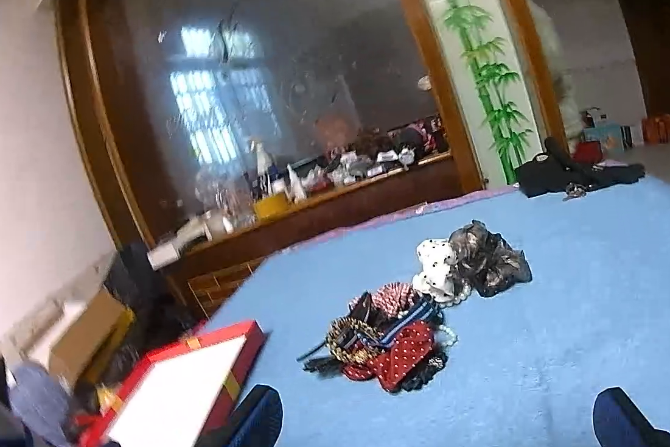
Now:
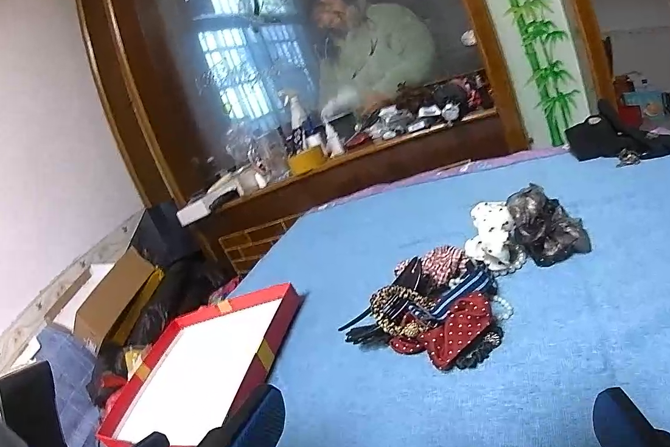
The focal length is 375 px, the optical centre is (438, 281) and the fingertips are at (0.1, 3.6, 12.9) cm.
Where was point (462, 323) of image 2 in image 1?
[406, 349]
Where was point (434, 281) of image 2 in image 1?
[384, 313]
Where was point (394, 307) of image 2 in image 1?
[347, 338]
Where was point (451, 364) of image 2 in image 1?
[397, 386]
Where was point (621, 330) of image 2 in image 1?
[557, 349]
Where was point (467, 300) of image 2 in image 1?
[411, 328]
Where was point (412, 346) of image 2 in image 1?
[363, 373]
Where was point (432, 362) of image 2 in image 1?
[381, 385]
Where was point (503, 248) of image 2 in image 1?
[446, 281]
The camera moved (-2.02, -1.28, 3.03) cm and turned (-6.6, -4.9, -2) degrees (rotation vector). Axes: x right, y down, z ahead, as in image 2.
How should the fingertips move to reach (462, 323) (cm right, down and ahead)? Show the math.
In image 1: (406, 349)
Lens distortion: small
With the camera's turn undone = (406, 349) rotated by (6.6, 4.9, 2) degrees = (437, 304)
Parallax in x = 437 - 462 = -25 px
Pixels from centre = 437 - 438 = -1 px
Depth = (focal length · move right - pixels from centre · move ahead) / parallax = (375 · (-2.02) - (-1) · 3.03) / (-25) = (-757.5 - (-3.03)) / (-25) = -754.47 / (-25) = 30.2 cm
Right of the camera = (x - centre x) · depth / focal length = (462 - 438) · 30.2 / 375 = 1.9 cm
Down from the camera = (y - centre y) · depth / focal length = (323 - 281) · 30.2 / 375 = 3.4 cm
Offset = (right, down, depth) - fingertips = (1.9, 3.4, 30.2) - (0.1, 3.6, 12.9) = (1.8, -0.2, 17.3) cm
Would the fingertips close on that exact spot? no
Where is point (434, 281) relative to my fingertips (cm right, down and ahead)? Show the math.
In image 1: (384, 313)
Lens distortion: small
With the camera's turn undone = (384, 313) rotated by (6.6, 4.9, 2) degrees = (416, 268)
Parallax in x = 416 - 434 = -18 px
Pixels from centre = 416 - 438 = -22 px
Depth = (focal length · move right - pixels from centre · move ahead) / parallax = (375 · (-2.02) - (-22) · 3.03) / (-18) = (-757.5 - (-66.66)) / (-18) = -690.84 / (-18) = 38.4 cm
Right of the camera = (x - centre x) · depth / focal length = (434 - 438) · 38.4 / 375 = -0.4 cm
Down from the camera = (y - centre y) · depth / focal length = (281 - 281) · 38.4 / 375 = 0.0 cm
Offset = (right, down, depth) - fingertips = (-0.4, 0.0, 38.4) - (0.1, 3.6, 12.9) = (-0.5, -3.6, 25.5) cm
Would the fingertips close on that exact spot? no
